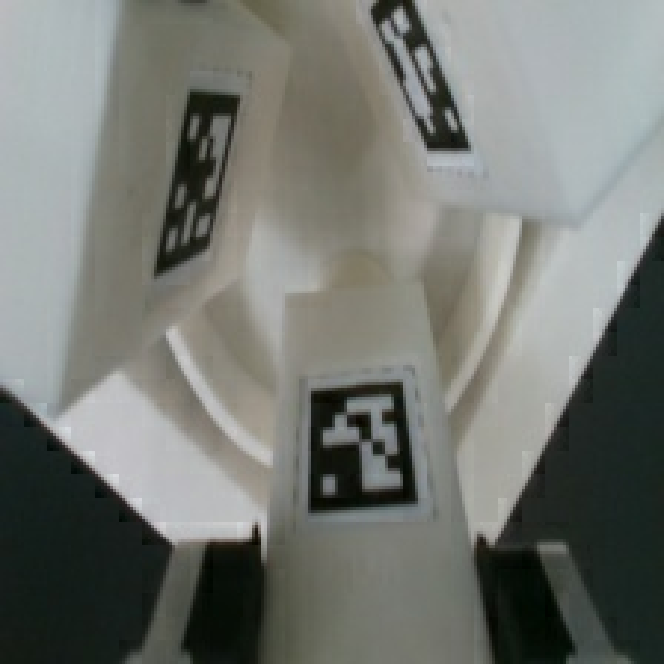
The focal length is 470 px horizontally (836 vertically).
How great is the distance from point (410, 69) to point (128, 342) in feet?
0.188

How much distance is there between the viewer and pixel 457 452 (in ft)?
0.446

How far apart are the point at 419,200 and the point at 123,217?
0.312 ft

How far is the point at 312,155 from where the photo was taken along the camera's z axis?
14.0 centimetres

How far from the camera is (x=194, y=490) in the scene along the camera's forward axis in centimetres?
13.8

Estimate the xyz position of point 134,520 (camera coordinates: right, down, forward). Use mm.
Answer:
(-75, 41, 175)

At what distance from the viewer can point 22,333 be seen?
6.3 cm

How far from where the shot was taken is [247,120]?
10.3cm

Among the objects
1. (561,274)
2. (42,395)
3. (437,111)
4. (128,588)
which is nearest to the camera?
(42,395)

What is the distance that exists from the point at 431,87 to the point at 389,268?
6.6 centimetres

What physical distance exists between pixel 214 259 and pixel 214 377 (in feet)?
0.115

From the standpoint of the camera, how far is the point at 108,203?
0.210ft

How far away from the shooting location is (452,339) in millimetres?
142

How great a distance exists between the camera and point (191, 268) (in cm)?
9.6

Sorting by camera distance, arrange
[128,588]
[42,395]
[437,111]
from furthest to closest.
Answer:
[128,588], [437,111], [42,395]

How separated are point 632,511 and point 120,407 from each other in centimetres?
17.8

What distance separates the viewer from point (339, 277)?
146 millimetres

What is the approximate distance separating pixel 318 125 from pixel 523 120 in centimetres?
8.5

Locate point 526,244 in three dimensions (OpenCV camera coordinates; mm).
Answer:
(52, -13, 130)

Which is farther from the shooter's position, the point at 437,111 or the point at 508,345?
the point at 508,345

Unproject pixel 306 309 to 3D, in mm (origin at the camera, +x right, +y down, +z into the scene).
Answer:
(-6, -2, 99)

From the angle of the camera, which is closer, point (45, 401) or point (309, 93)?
point (45, 401)

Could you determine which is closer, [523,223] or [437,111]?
[437,111]
